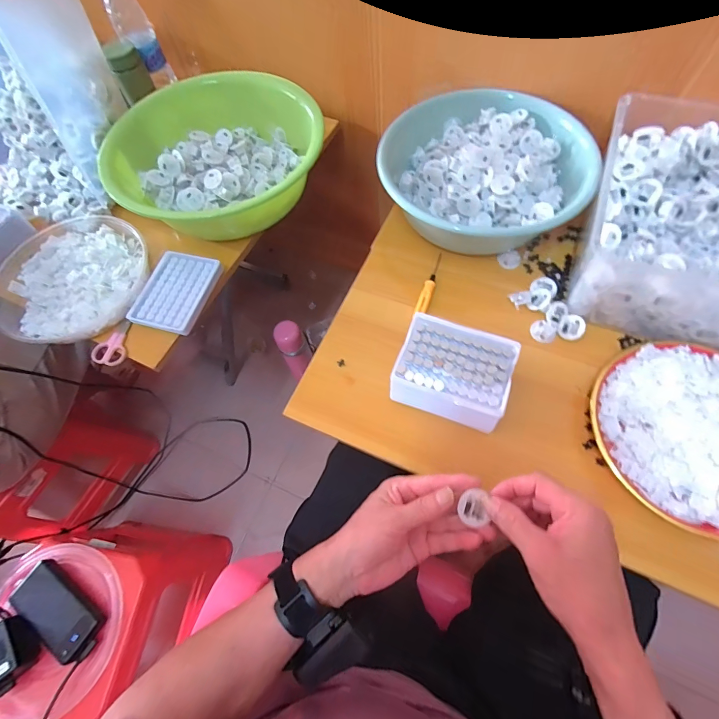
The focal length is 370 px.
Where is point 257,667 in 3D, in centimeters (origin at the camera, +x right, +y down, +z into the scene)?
(-8.7, 26.1, 31.0)

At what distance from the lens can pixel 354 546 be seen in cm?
33.0

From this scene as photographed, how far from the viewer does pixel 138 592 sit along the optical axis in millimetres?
581

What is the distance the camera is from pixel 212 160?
1.850 feet

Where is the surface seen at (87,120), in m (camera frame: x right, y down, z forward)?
(-0.400, -0.352, 0.539)

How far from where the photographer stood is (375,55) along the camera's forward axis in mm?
582

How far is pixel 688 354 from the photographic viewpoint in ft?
1.425

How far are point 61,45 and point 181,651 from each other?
70.8 centimetres

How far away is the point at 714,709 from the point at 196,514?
3.699 ft

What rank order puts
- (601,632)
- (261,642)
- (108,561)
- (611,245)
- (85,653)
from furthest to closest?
(108,561) → (85,653) → (611,245) → (261,642) → (601,632)

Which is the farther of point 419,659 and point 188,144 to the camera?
point 188,144

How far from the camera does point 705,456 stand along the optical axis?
1.298ft

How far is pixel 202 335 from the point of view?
985 millimetres

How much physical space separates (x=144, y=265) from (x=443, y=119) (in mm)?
512

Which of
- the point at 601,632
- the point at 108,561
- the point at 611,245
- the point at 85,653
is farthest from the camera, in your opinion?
the point at 108,561

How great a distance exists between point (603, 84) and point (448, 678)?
0.808 meters

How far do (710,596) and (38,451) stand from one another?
0.974 meters

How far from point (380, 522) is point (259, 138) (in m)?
0.644

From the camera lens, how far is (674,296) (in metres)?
0.401

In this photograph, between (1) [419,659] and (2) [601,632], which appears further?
(1) [419,659]

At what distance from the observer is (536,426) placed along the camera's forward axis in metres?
0.464

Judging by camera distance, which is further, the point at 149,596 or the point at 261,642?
the point at 149,596

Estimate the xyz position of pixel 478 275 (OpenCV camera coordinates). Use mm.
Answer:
(176, -124, 542)
